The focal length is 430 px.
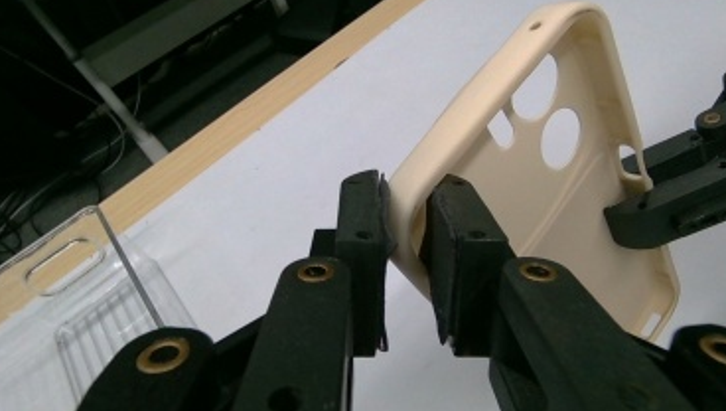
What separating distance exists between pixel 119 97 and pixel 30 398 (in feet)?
5.32

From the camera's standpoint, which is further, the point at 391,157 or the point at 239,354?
the point at 391,157

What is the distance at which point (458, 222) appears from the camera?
0.262 ft

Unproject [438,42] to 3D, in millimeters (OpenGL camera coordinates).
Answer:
(85, 180, -473)

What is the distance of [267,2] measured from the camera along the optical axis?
2.18 metres

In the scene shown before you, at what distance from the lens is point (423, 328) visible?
274 mm

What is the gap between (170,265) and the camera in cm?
36.6

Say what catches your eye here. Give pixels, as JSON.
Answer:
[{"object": "case", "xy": [551, 170]}]

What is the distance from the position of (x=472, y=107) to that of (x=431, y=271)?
1.46 inches

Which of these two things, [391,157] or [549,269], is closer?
[549,269]

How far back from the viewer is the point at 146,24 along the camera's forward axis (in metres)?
1.52

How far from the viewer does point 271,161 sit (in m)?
0.42

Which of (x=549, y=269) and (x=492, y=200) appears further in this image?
(x=492, y=200)

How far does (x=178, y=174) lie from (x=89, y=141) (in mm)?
1600

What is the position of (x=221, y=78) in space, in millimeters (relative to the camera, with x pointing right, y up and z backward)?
(-602, 544, -1854)

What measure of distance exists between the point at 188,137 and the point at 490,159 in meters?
1.69

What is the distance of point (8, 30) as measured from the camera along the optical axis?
141.8 centimetres

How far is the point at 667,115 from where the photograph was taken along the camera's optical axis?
13.03 inches
